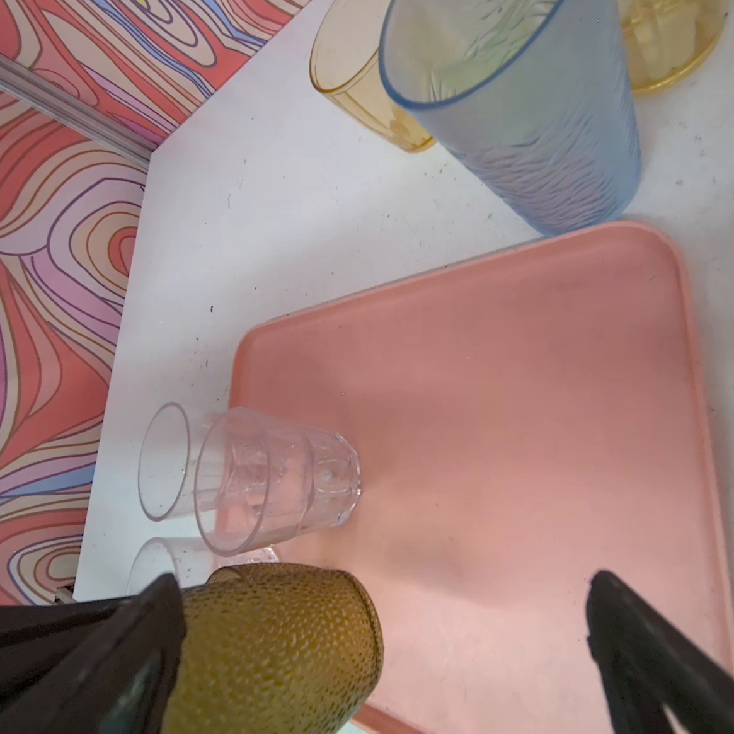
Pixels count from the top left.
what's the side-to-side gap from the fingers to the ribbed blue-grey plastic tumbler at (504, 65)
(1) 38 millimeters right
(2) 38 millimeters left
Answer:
(1) 38 millimeters right
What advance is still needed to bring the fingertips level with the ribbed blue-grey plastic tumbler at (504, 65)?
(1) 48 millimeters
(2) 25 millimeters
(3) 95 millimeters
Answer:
(3) 95 millimeters
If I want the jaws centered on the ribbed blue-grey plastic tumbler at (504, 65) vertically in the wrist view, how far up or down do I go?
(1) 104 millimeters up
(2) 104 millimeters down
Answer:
(1) 104 millimeters up
